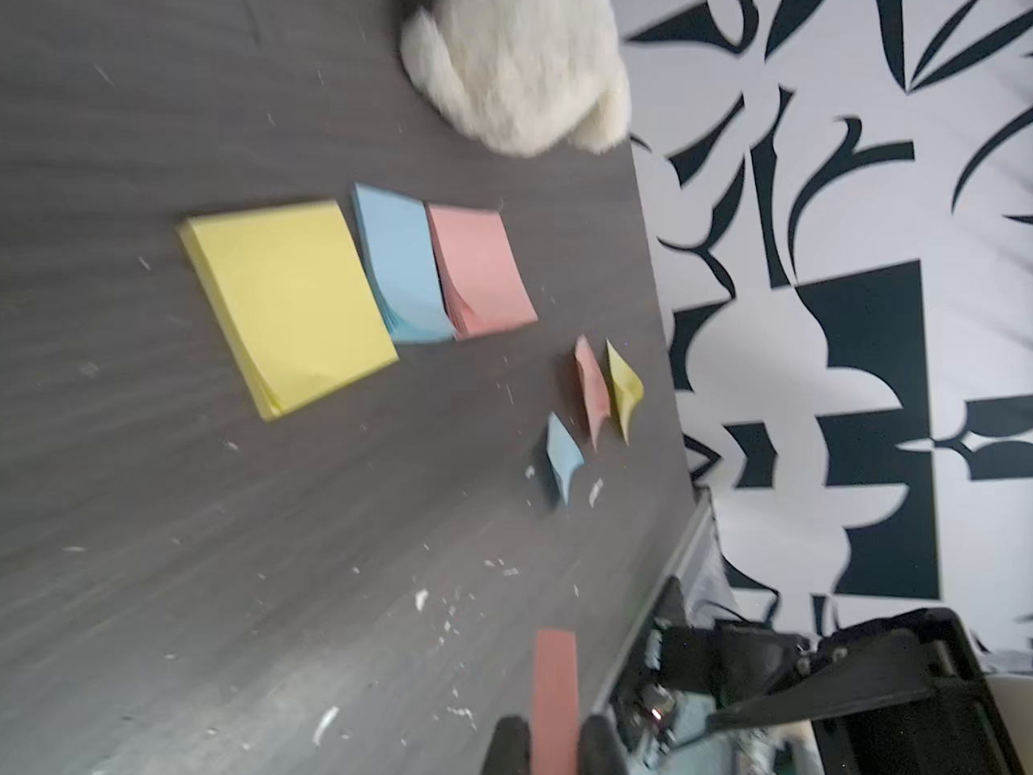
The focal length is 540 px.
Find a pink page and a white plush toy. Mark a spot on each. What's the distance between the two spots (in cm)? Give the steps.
Pink page: at (488, 305), depth ≈ 35.8 cm
White plush toy: at (509, 52), depth ≈ 30.8 cm
Offset across the image ≈ 12.4 cm
Depth offset = 35.8 - 30.8 = 5.0 cm
Total distance = sqrt(offset across the image^2 + depth offset^2) = sqrt(12.4^2 + 5.0^2) = 13.4 cm
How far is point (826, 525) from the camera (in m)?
0.776
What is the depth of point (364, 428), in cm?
28.2
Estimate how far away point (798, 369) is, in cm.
72.6
